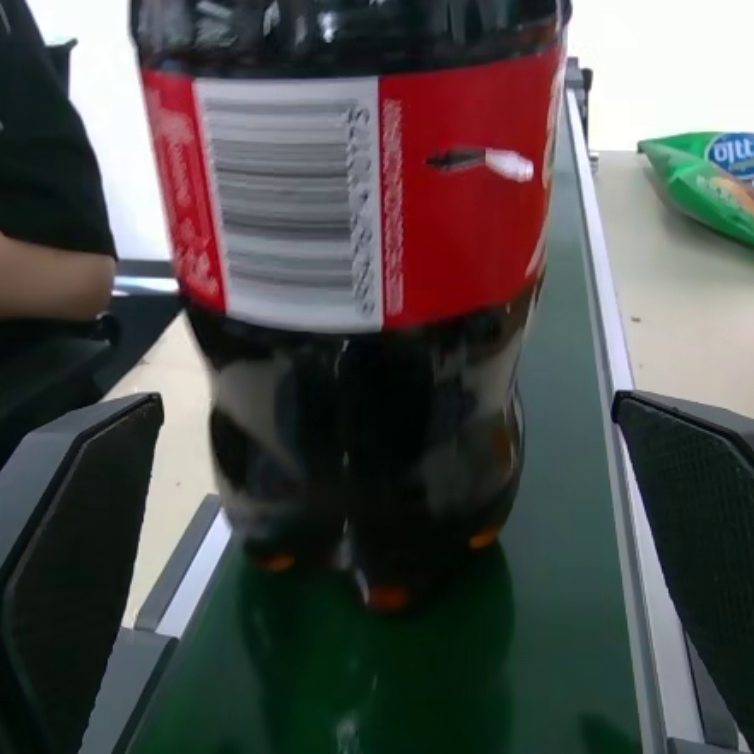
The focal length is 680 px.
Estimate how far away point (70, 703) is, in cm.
6.7
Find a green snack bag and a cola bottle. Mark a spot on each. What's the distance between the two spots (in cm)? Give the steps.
Green snack bag: at (751, 185), depth ≈ 42.7 cm
Cola bottle: at (353, 88), depth ≈ 8.2 cm
Offset across the image ≈ 27.7 cm
Depth offset = 42.7 - 8.2 = 34.5 cm
Total distance = √(offset across the image² + depth offset²) = √(27.7² + 34.5²) = 44.2 cm
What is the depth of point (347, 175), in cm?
8.8
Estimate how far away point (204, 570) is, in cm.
14.1
